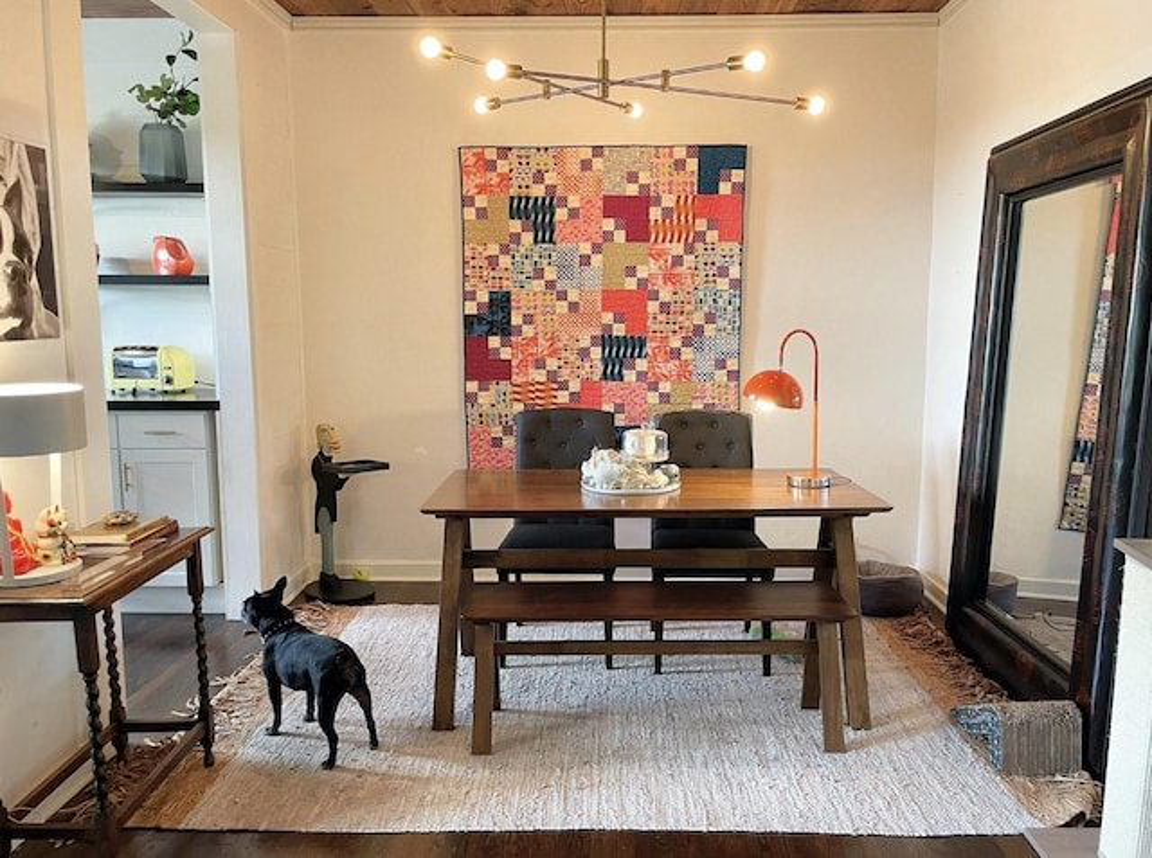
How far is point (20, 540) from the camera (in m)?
2.146
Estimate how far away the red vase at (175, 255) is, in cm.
412.5
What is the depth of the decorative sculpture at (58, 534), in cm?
219.1
